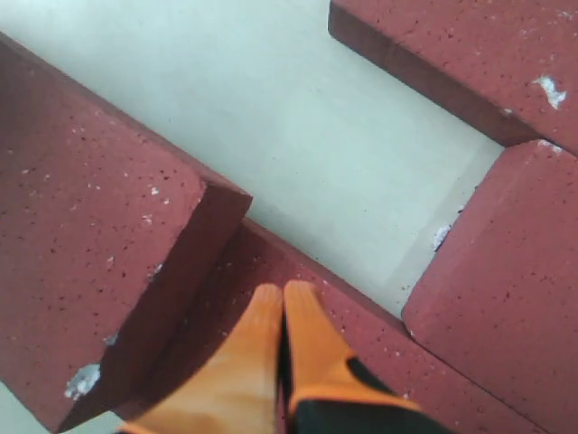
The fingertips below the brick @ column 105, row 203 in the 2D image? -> yes
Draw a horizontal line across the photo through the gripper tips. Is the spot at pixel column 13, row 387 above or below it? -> below
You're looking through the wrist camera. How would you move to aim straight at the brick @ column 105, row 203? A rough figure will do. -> left by 7 cm, up by 1 cm
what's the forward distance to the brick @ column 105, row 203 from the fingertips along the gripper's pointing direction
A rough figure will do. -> 7 cm
